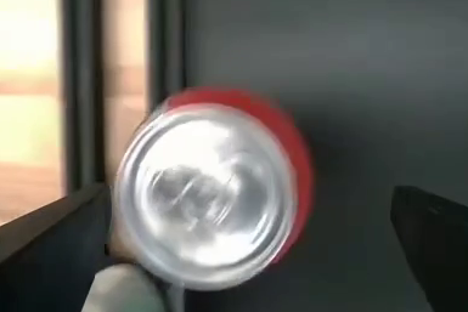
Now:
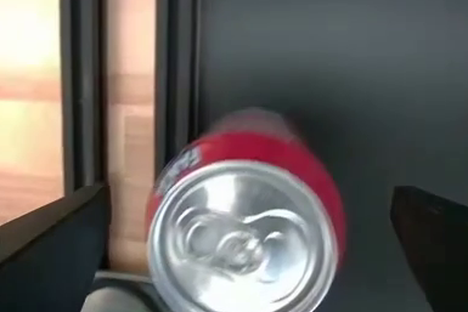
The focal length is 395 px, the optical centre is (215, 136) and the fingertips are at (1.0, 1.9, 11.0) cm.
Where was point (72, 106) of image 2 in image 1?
[72, 99]
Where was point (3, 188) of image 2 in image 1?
[10, 181]
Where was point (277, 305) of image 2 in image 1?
[247, 249]
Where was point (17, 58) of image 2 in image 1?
[24, 56]
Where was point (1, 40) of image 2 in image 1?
[10, 40]
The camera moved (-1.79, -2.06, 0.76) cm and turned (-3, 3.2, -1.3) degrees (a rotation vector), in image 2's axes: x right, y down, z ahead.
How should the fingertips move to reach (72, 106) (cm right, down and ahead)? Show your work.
Match in image 1: (72, 99)
Lens distortion: small
Corrected for the turn = (72, 99) rotated by (3, -3.2, 1.3) degrees = (47, 73)
Shift in y = 73 - 106 = -33 px
Pixels from centre = 73 - 136 = -63 px
Depth = (focal length × move down - pixels from centre × move ahead) / shift = (395 × (-2.06) - (-63) × 0.76) / (-33) = (-813.7 - (-47.88)) / (-33) = -765.82 / (-33) = 23.2 cm
Right of the camera = (x - centre x) × depth / focal length = (72 - 215) × 23.2 / 395 = -8.4 cm
Down from the camera = (y - centre y) × depth / focal length = (106 - 136) × 23.2 / 395 = -1.8 cm
From the fingertips = (right, down, depth) - fingertips = (-8.4, -1.8, 23.2) - (1.0, 1.9, 11.0) = (-9.4, -3.7, 12.2) cm
Is that point where the fingertips would close? no
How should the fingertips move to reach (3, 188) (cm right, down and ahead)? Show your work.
Match in image 1: (10, 181)
Lens distortion: small
Corrected for the turn = (10, 181) rotated by (3, -3.2, 1.3) degrees = (-19, 156)
Shift in y = 156 - 188 = -32 px
Pixels from centre = 156 - 136 = 20 px
Depth = (focal length × move down - pixels from centre × move ahead) / shift = (395 × (-2.06) - 20 × 0.76) / (-32) = (-813.7 - 15.2) / (-32) = -828.9 / (-32) = 25.9 cm
Right of the camera = (x - centre x) × depth / focal length = (3 - 215) × 25.9 / 395 = -13.9 cm
Down from the camera = (y - centre y) × depth / focal length = (188 - 136) × 25.9 / 395 = 3.4 cm
From the fingertips = (right, down, depth) - fingertips = (-13.9, 3.4, 25.9) - (1.0, 1.9, 11.0) = (-14.9, 1.5, 14.9) cm
Is that point where the fingertips would close? no
